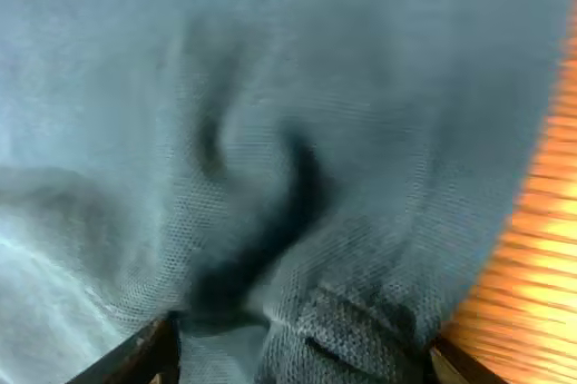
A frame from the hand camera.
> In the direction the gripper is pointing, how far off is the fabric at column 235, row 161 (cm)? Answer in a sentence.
In the pointing direction, the distance still to close between the jaws and the fabric at column 235, row 161 is 1.8 cm.
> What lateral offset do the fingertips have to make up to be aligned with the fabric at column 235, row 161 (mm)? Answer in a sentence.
The lateral move that lines the hand up with the fabric at column 235, row 161 is 15 mm to the left.
